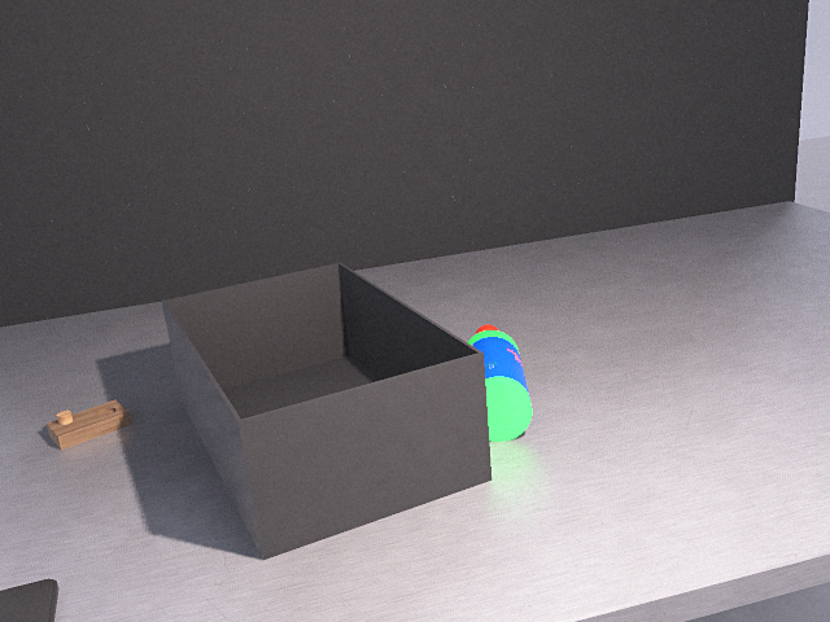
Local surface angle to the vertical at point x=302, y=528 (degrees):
0 degrees
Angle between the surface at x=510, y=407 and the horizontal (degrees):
90 degrees
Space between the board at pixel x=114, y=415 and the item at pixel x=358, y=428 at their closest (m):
0.060 meters
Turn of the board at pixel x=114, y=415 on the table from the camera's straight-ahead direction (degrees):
53 degrees
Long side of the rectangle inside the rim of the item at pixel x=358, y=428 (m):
0.338 meters
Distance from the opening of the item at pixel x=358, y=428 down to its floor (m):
0.121 meters
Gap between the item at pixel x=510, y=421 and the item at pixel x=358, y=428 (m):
0.015 meters
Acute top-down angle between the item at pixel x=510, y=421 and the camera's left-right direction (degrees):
89 degrees
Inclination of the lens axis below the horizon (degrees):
20 degrees
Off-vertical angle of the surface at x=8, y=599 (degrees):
90 degrees
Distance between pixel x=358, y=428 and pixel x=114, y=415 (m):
0.369 meters
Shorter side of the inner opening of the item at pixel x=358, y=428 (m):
0.206 meters
